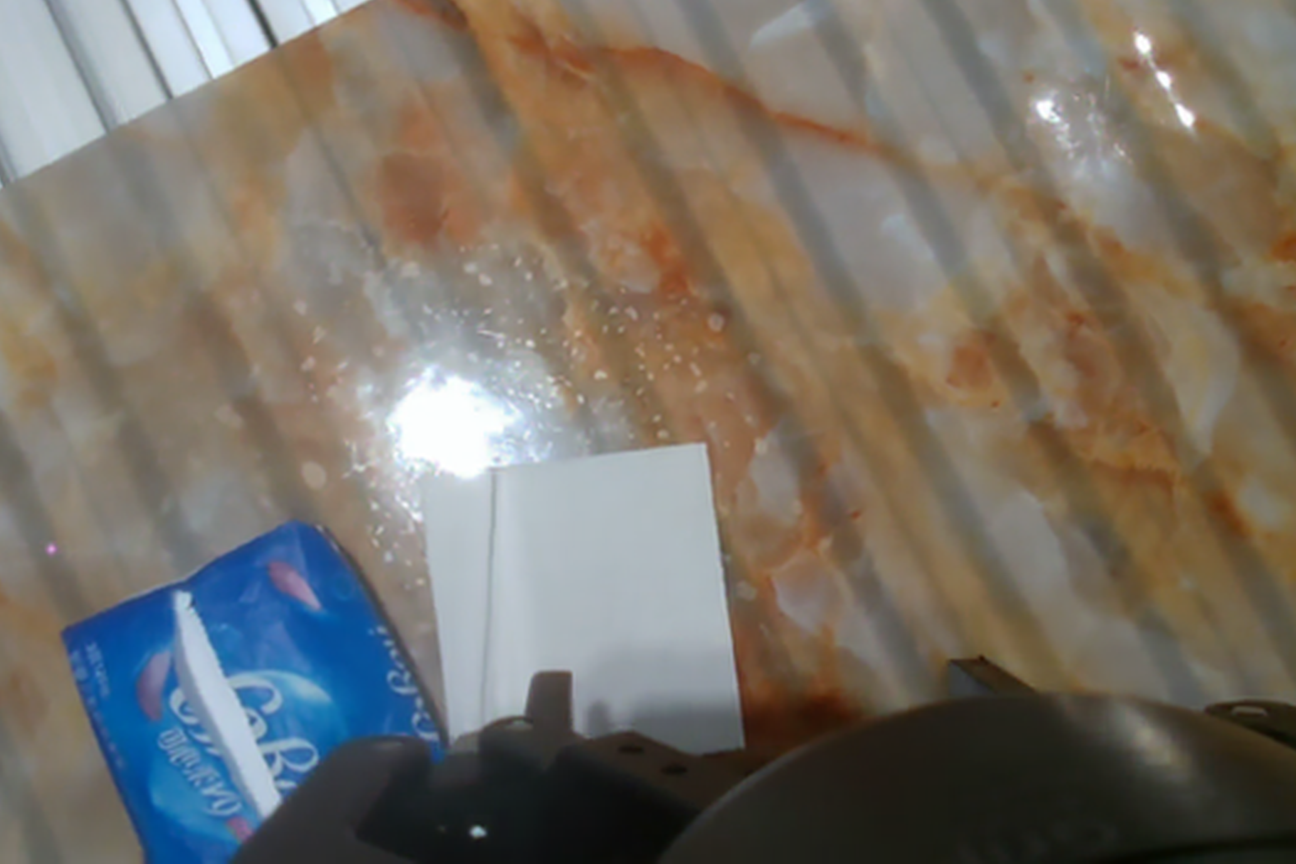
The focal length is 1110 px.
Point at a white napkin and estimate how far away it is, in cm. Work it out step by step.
Position in the image: (571, 544)
Opposite edges: (441, 630), (725, 594)
Apparent size = sqrt((725 - 441)**2 + (630 - 594)**2) = 286 px
Actual size ~ 10.9 cm
Depth = focal length * actual size / apparent size = 1110 * 10.9 / 286 = 42.3 cm
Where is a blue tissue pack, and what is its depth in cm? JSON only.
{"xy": [302, 640], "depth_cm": 36.6}
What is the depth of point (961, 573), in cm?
43.0
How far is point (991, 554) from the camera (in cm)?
43.1
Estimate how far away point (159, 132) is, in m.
0.441
